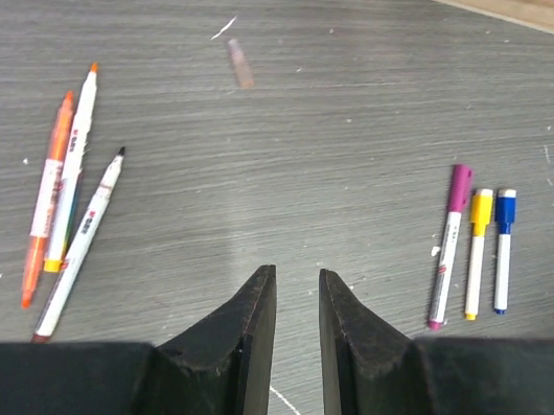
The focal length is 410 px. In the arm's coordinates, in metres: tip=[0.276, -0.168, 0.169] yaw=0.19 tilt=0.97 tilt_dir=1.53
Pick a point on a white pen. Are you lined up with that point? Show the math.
White pen: at (67, 198)
Going straight down, the gripper lands at: (229, 261)
Offset right in the image ≈ -0.103 m
Offset up in the image ≈ 0.039 m
Image right, in the arm's axes = (cos(yaw), sin(yaw)) = (cos(0.19), sin(0.19)) = (0.982, 0.189)
Image up, in the arm's axes = (-sin(yaw), cos(yaw)) = (-0.189, 0.982)
Move = offset right × image right + offset up × image up = -0.103 × (0.982, 0.189) + 0.039 × (-0.189, 0.982) = (-0.109, 0.019) m
Target = tip + move = (0.276, -0.168) + (-0.109, 0.019) = (0.167, -0.149) m
Distance to move = √((-0.109)² + 0.019²) = 0.111 m
Lined up (within 0.02 m)? 0.111 ≥ 0.02, so no
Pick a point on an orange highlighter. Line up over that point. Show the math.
Orange highlighter: at (42, 222)
Going straight down, the gripper lands at: (229, 261)
Offset right in the image ≈ -0.118 m
Offset up in the image ≈ 0.024 m
Image right, in the arm's axes = (cos(yaw), sin(yaw)) = (cos(0.19), sin(0.19)) = (0.982, 0.189)
Image up, in the arm's axes = (-sin(yaw), cos(yaw)) = (-0.189, 0.982)
Move = offset right × image right + offset up × image up = -0.118 × (0.982, 0.189) + 0.024 × (-0.189, 0.982) = (-0.120, 0.001) m
Target = tip + move = (0.276, -0.168) + (-0.120, 0.001) = (0.156, -0.167) m
Distance to move = √((-0.120)² + 0.001²) = 0.120 m
Lined up already (within 0.02 m)? 0.120 ≥ 0.02, so no
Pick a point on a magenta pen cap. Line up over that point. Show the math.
Magenta pen cap: at (462, 177)
Going straight down, the gripper lands at: (229, 261)
Offset right in the image ≈ 0.191 m
Offset up in the image ≈ 0.072 m
Image right, in the arm's axes = (cos(yaw), sin(yaw)) = (cos(0.19), sin(0.19)) = (0.982, 0.189)
Image up, in the arm's axes = (-sin(yaw), cos(yaw)) = (-0.189, 0.982)
Move = offset right × image right + offset up × image up = 0.191 × (0.982, 0.189) + 0.072 × (-0.189, 0.982) = (0.174, 0.107) m
Target = tip + move = (0.276, -0.168) + (0.174, 0.107) = (0.450, -0.061) m
Distance to move = √(0.174² + 0.107²) = 0.204 m
Lined up already (within 0.02 m)? 0.204 ≥ 0.02, so no
